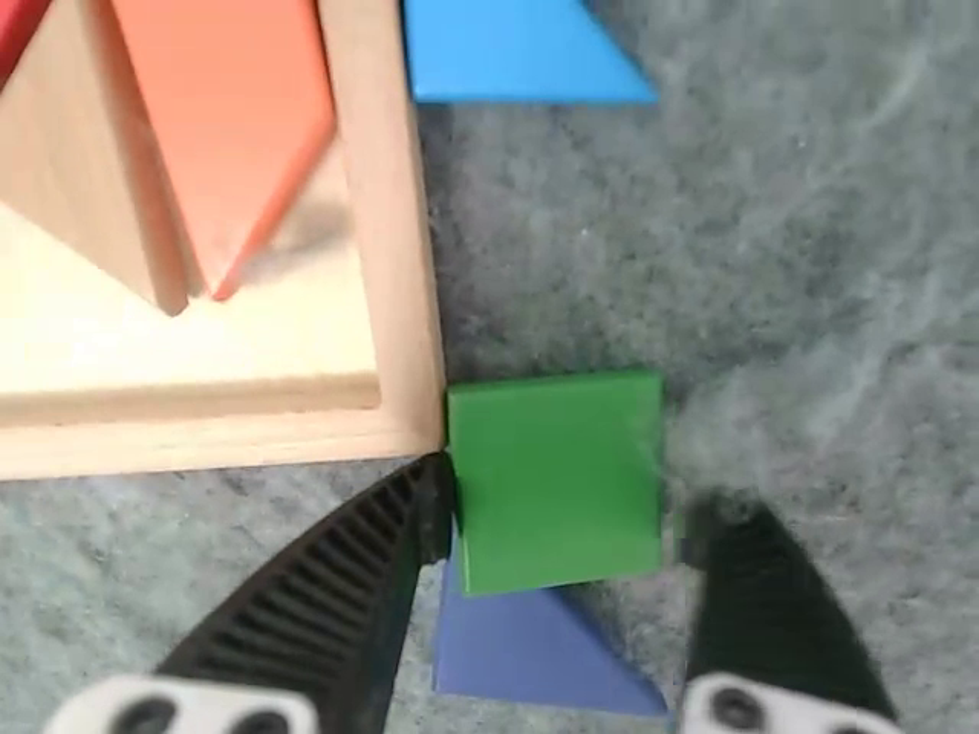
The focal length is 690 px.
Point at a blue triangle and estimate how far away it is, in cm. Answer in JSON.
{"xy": [474, 49], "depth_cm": 9.6}
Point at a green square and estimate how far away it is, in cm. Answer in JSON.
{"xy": [556, 454], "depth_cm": 11.7}
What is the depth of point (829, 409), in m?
0.122
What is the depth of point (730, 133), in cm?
10.5
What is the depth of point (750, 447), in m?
0.126
